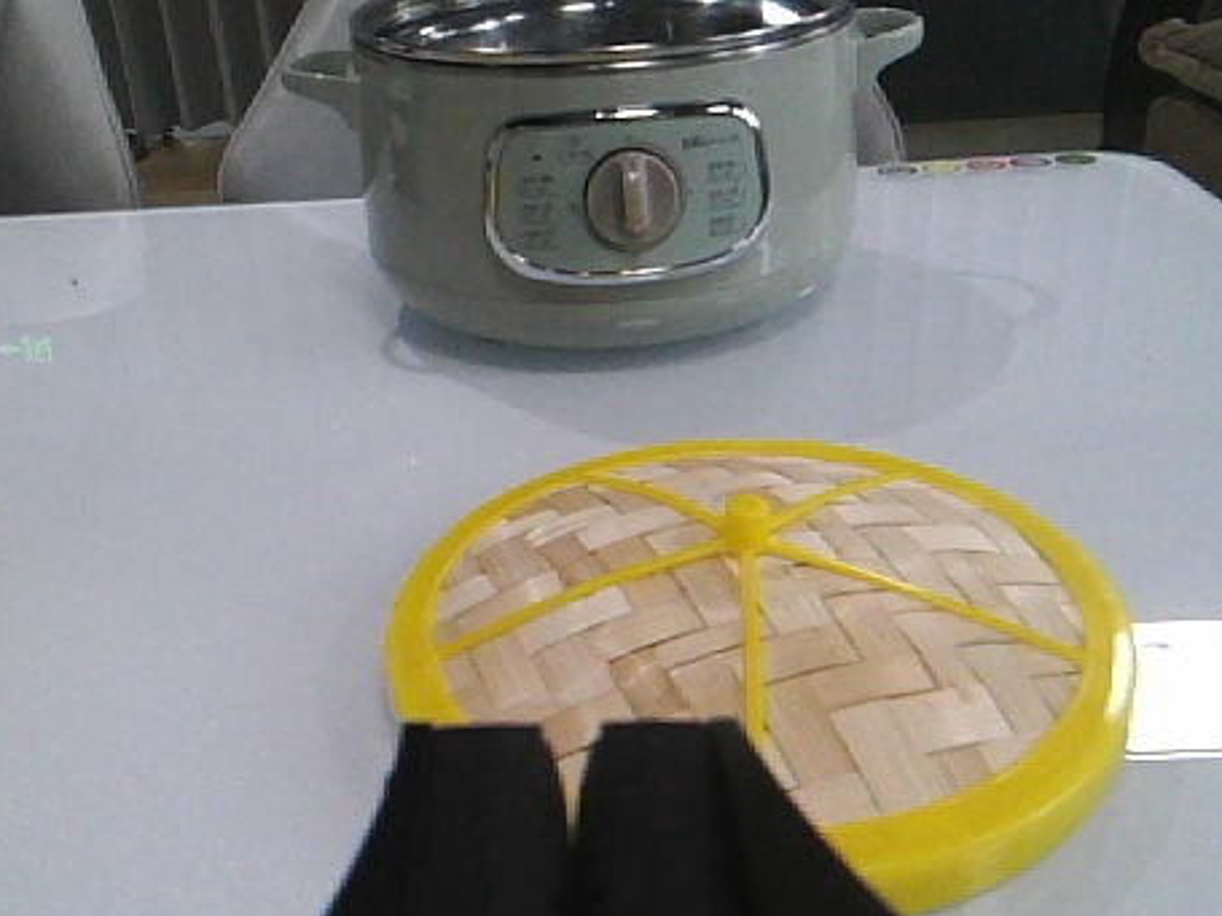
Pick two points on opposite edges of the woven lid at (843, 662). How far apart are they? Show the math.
Real size ≈ 21.5 cm
Opposite edges: (458, 529), (1118, 758)
Size in pixels = √((1118 − 458)² + (758 − 529)²) = 699 px
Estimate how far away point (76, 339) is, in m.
0.685
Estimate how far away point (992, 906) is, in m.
0.323
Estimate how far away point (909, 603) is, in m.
0.377
